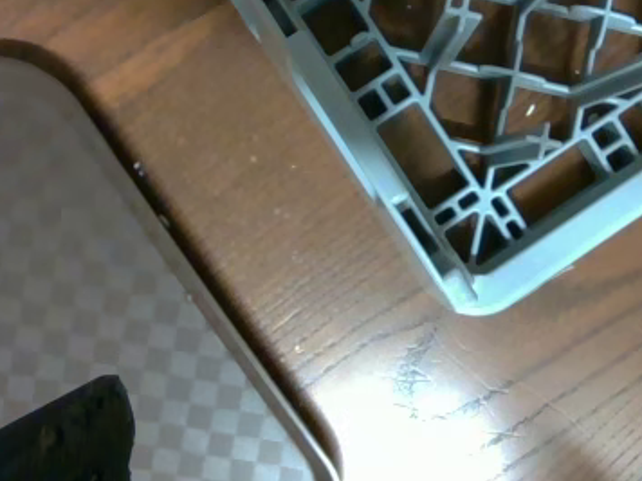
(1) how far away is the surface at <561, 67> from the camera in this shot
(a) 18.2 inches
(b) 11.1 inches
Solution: b
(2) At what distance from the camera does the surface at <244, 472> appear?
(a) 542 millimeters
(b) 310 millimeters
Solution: b
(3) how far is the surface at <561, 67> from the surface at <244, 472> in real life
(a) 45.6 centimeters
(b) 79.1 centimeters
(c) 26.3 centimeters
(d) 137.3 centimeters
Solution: c
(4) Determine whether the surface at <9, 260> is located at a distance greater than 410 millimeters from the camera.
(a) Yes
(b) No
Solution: b
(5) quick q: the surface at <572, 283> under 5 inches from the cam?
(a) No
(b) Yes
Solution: a
